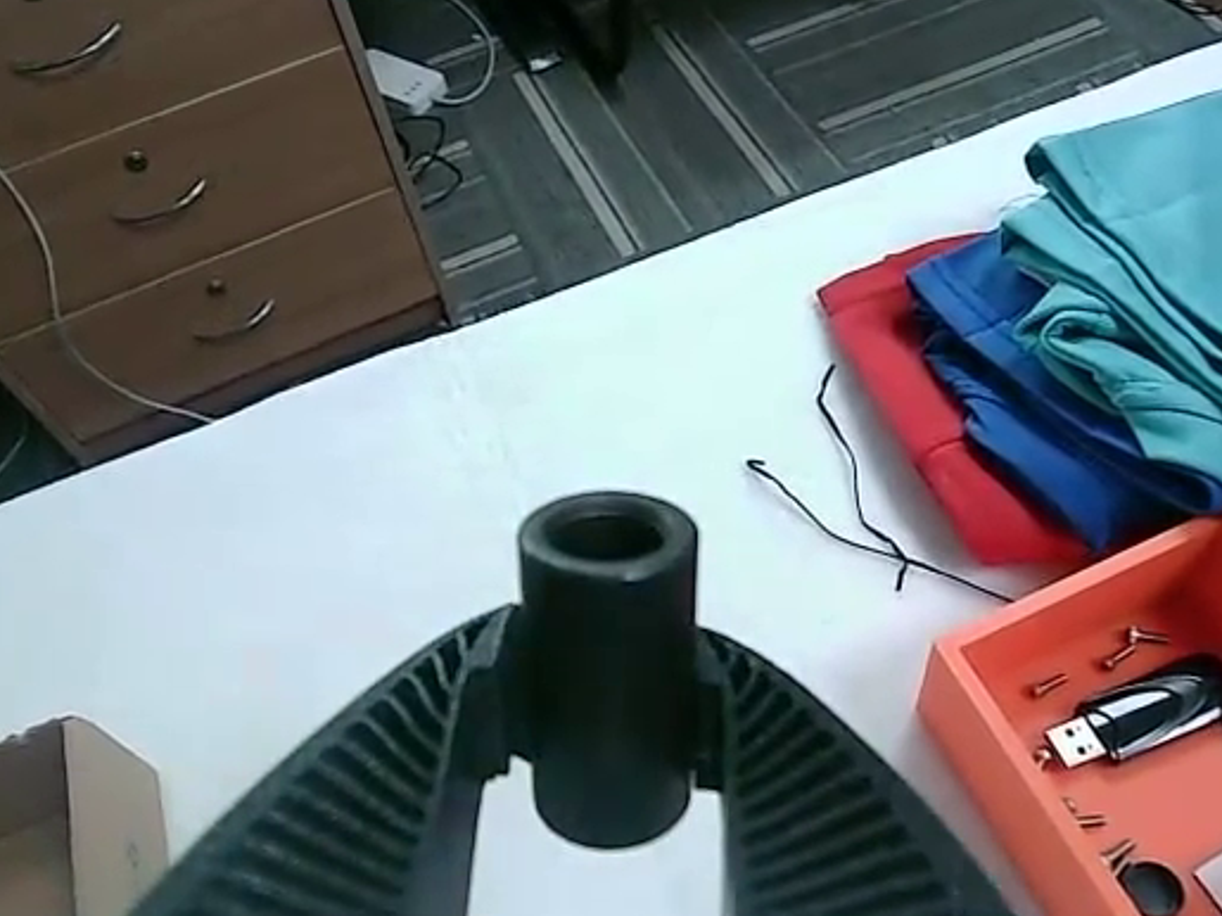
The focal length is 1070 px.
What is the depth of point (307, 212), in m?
1.18
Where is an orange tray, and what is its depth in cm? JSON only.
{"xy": [1059, 639], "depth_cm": 32.1}
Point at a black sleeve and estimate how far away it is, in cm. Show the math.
Position in the image: (606, 639)
Edges: (516, 670), (698, 670)
Apparent size = 698 - 516 = 182 px
Real size: about 2.3 cm
Distance = focal length * real size / apparent size = 1070 * 2.3 / 182 = 13.5 cm
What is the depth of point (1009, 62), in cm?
140.8
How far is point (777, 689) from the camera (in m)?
0.12
